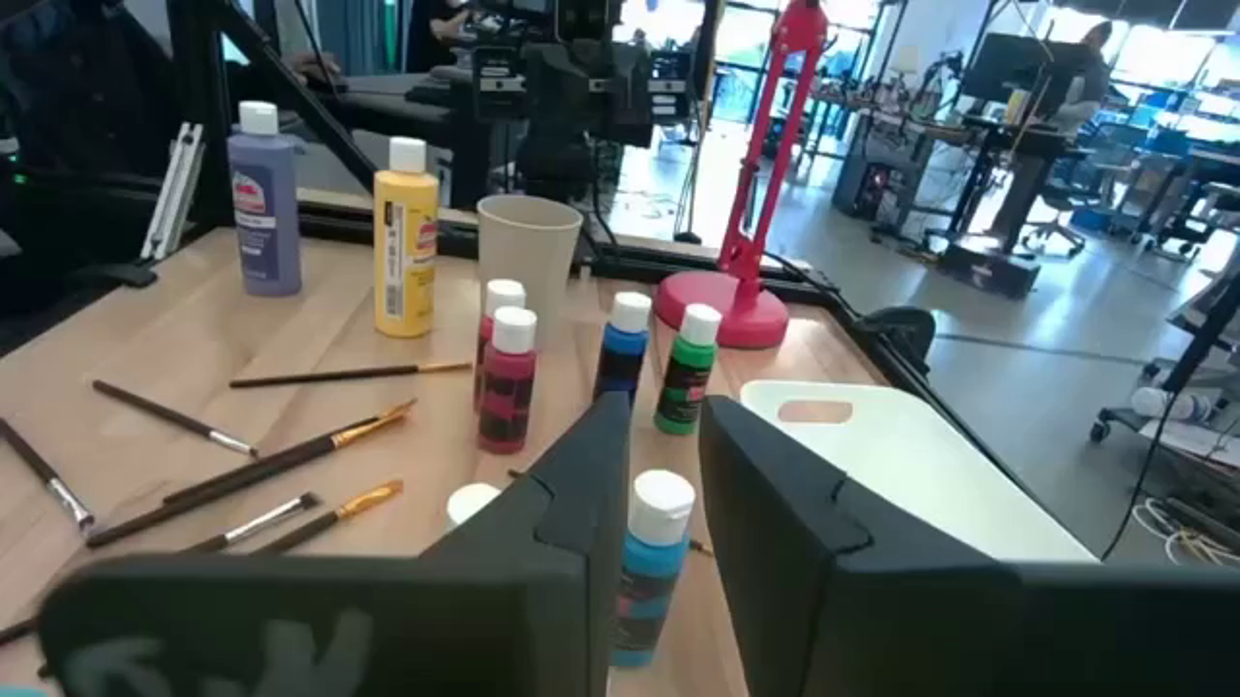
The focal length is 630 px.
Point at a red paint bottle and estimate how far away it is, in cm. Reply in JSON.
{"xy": [510, 361], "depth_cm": 39.6}
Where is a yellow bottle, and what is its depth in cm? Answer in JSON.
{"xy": [407, 186], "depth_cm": 48.0}
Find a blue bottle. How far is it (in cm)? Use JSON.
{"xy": [661, 504], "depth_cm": 26.2}
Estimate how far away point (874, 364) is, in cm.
66.5
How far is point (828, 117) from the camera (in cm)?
549.0
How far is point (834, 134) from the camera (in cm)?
553.9
